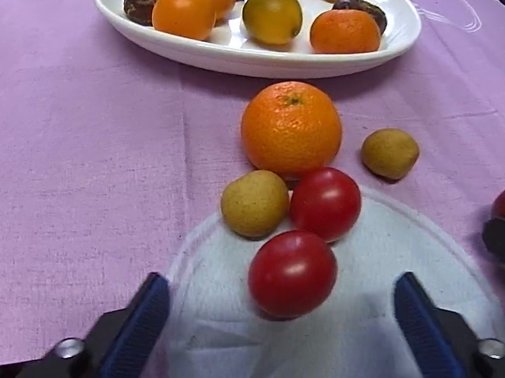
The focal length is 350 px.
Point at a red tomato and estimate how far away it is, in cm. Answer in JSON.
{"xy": [291, 272], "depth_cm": 11.2}
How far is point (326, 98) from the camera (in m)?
0.153
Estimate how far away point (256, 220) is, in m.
0.134
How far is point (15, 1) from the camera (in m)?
0.237
